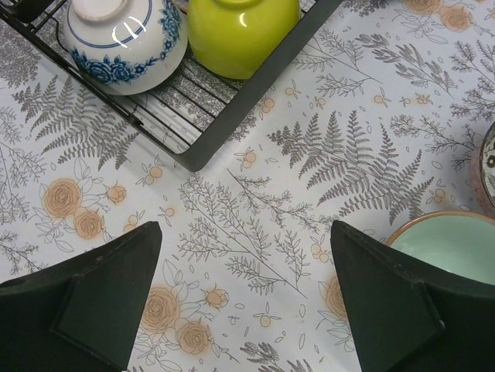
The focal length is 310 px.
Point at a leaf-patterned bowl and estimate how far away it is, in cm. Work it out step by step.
Location: (128, 43)
Edge pixels: (67, 47), (186, 47)
Span in pixels = 186 − 67 = 119 px
True span ≈ 10.3 cm
Depth = focal length × true span ÷ span in pixels = 310 × 10.3 ÷ 119 = 26.8 cm
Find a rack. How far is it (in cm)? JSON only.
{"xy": [191, 112], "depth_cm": 30.9}
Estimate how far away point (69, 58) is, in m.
0.33
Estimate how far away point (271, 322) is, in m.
0.26
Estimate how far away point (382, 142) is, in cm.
28.8
